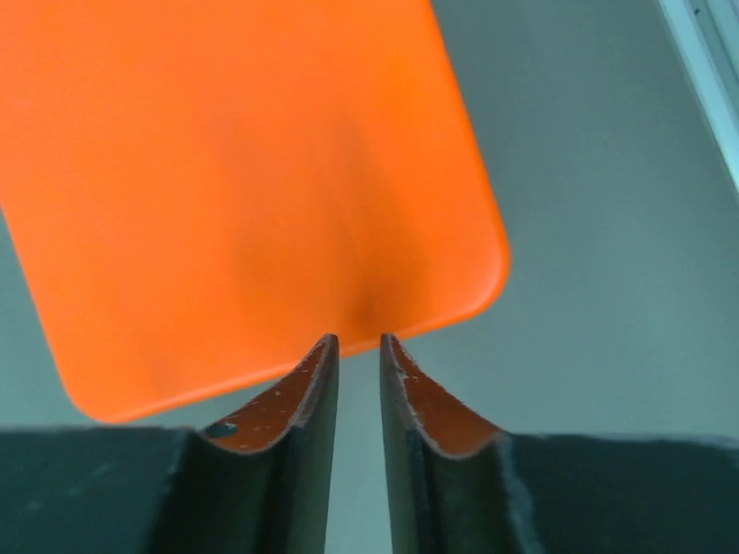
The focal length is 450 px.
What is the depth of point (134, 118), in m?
0.17
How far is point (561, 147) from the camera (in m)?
0.21
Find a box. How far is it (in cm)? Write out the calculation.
Pixel: (231, 173)
Edges: (10, 227), (459, 93)
Size in pixels = √((459 - 10)² + (227 - 93)²) = 469 px
Real size ≈ 18.1 cm
Depth = focal length × real size / size in pixels = 450 × 18.1 / 469 = 17.4 cm
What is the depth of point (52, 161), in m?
0.17
